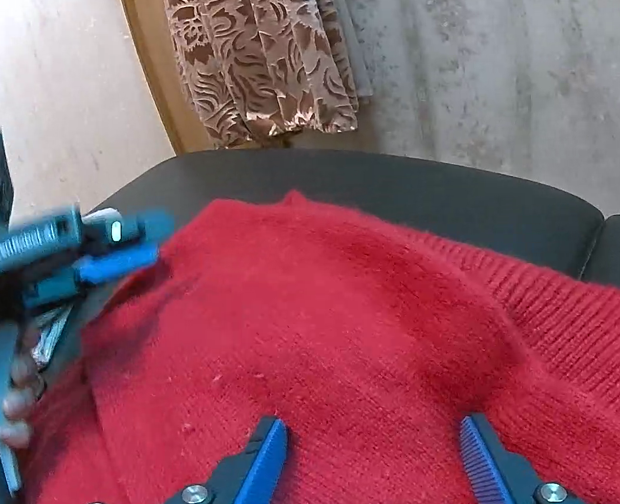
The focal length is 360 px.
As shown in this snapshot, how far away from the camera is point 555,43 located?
0.32 m

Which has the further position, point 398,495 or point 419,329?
point 419,329

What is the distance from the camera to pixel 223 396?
13.2cm

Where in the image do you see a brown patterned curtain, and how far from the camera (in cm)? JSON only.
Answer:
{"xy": [255, 32], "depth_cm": 49.1}

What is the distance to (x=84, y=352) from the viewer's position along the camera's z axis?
201mm

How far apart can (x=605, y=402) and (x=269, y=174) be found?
39.1cm

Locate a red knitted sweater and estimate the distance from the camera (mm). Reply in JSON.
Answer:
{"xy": [372, 326], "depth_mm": 136}

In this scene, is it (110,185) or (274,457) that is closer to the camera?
(274,457)

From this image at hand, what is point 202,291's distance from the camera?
20.3cm

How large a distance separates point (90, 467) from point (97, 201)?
177.6cm

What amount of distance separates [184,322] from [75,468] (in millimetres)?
101

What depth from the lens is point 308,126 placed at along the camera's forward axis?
0.55 m

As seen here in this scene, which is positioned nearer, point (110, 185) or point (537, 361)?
point (537, 361)

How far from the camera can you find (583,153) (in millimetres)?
365

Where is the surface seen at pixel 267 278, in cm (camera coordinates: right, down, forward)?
(-2.2, 1.3, 18.8)

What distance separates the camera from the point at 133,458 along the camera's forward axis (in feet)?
0.40

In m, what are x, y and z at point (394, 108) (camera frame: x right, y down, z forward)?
(0.135, -0.255, 0.583)

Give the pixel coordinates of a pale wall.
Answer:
[19,61]

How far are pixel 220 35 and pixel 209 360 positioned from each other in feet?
1.93

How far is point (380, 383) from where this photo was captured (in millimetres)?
115
